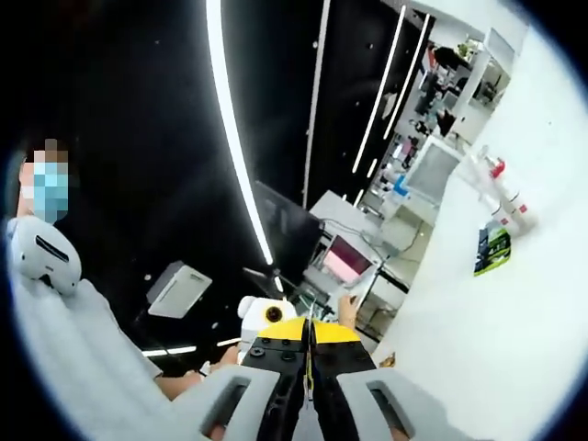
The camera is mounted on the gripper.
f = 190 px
What's the 3D distance point (381,94) to point (264,361) (feet)? Answer in a sentence. Between point (381,94) and point (264,361), the distance is 18.3 feet.
Distance between point (451,295) and point (157,299) please
Measure in feet. Answer in a sentence. Going straight from point (451,295) to point (157,299) covers 9.4 feet.
Point (412,110) is how far from the camera (feet)? Answer in a sentence. From where the picture was taken, point (412,110) is about 13.8 feet away.
